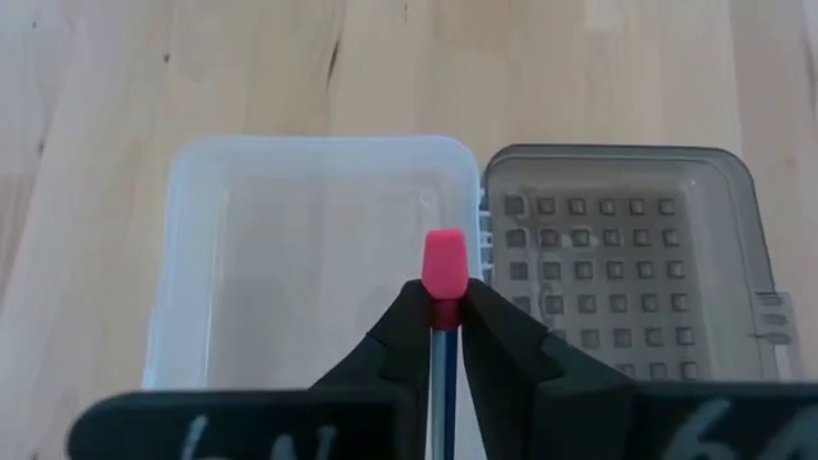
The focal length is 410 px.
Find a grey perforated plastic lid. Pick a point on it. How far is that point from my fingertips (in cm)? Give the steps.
Where the fingertips would meet: pixel (448, 298), depth ≈ 10.9 cm
Grey perforated plastic lid: pixel (623, 231), depth ≈ 21.0 cm
Forward = object depth - fingertip depth = 21.0 - 10.9 = 10.1 cm
Right of the fingertips ≈ 10.0 cm
Down from the fingertips ≈ -1.6 cm
Total distance = √(forward² + right² + down²) = √(10.1² + 10.0² + (-1.6)²) = 14.3 cm
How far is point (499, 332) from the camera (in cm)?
7.6
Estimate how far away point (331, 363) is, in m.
0.195
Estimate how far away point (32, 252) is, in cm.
19.4
